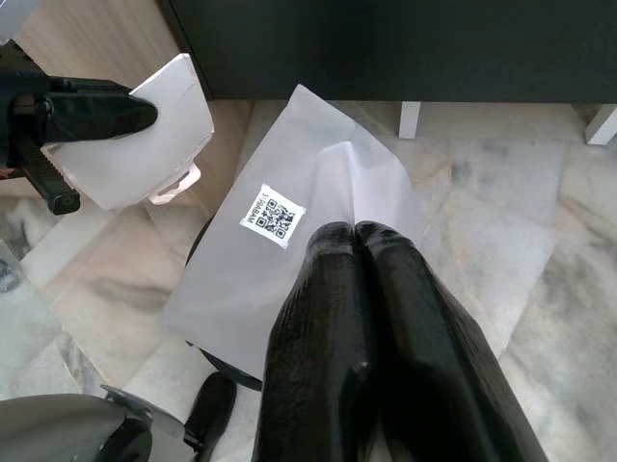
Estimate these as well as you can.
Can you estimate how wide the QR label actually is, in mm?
16 millimetres
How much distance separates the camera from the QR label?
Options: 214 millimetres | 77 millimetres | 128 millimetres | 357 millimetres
128 millimetres
